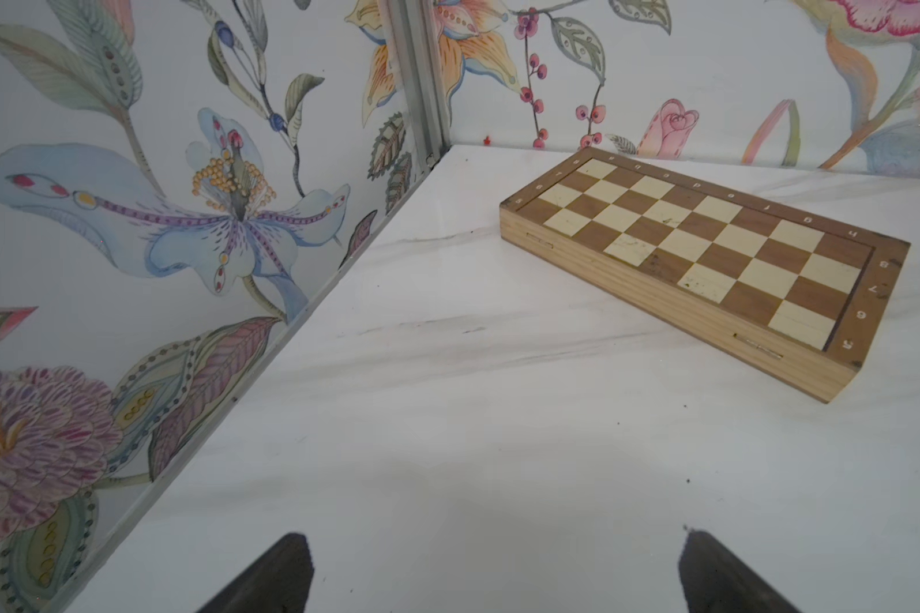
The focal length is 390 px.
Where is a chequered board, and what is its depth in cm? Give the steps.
Position in the image: (777, 270)
Endpoints: (561, 178), (849, 300)
Size in pixels = sqrt((849 - 561)^2 + (300 - 178)^2) = 313 px
True size: about 20.4 cm
Distance from the camera = focal length * true size / size in pixels = 390 * 20.4 / 313 = 25.4 cm
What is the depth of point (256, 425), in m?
0.226
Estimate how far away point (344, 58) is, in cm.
35.8
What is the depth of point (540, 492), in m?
0.189
